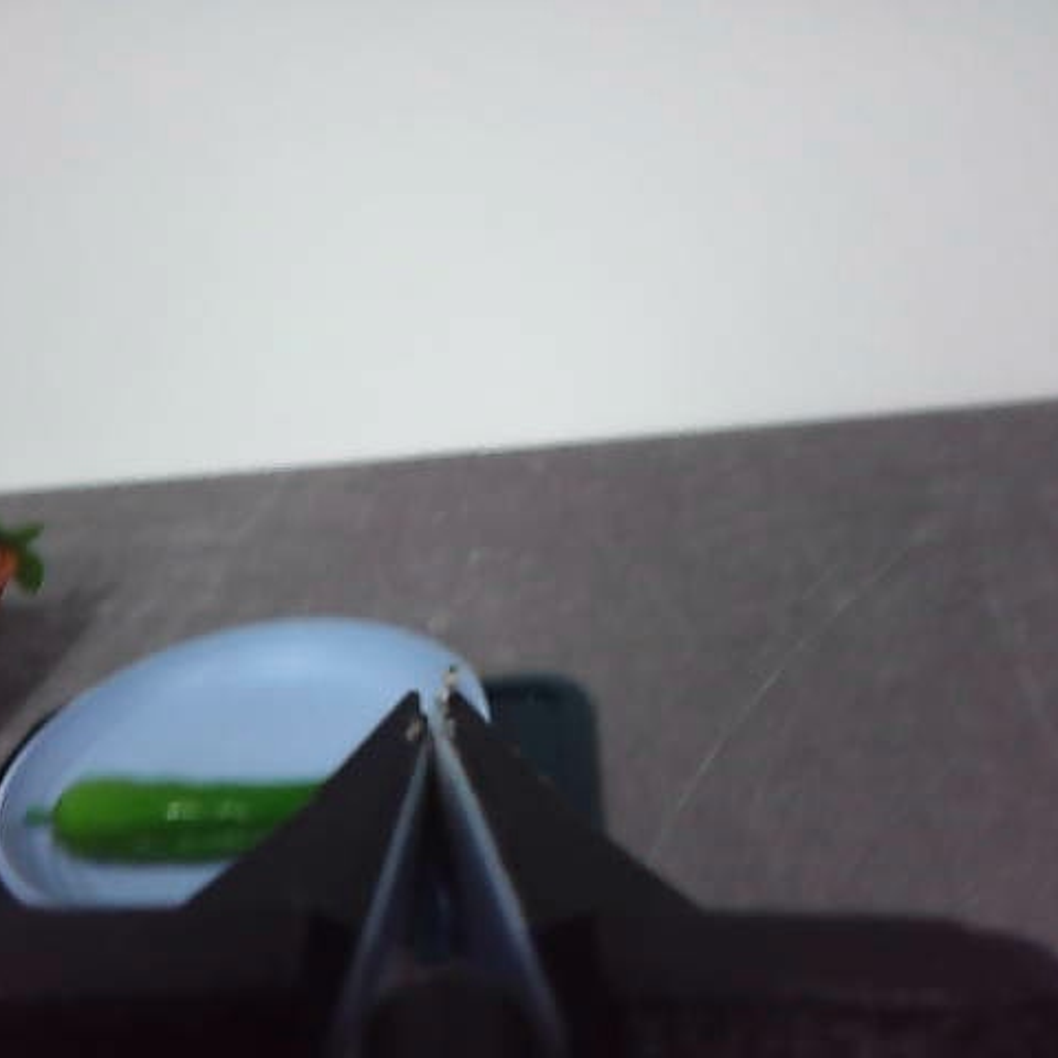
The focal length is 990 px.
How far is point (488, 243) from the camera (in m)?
0.719
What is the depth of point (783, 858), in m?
0.356
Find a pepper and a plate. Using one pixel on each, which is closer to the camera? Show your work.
Pepper: at (122, 821), depth ~ 37.2 cm
Plate: at (274, 699), depth ~ 47.8 cm
Compare the depths: 37.2 < 47.8
Answer: pepper
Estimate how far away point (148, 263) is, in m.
0.745
